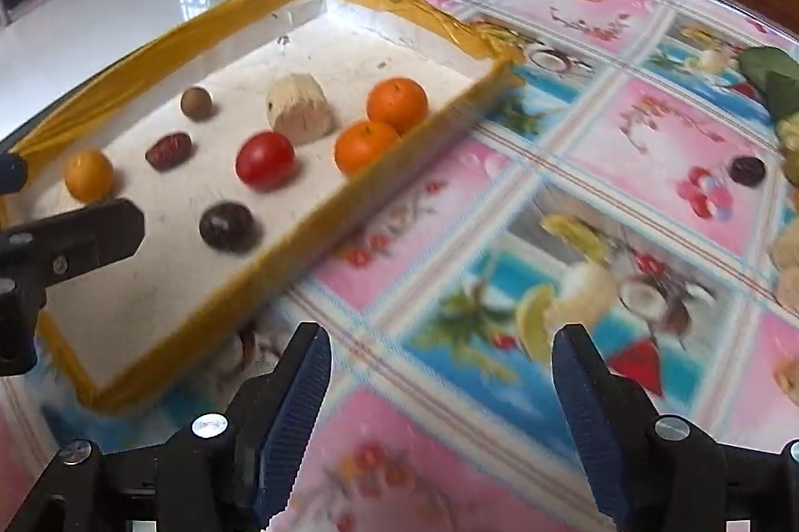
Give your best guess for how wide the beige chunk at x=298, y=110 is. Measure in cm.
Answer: 3.4 cm.
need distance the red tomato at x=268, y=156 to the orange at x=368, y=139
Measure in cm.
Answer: 5.3 cm.
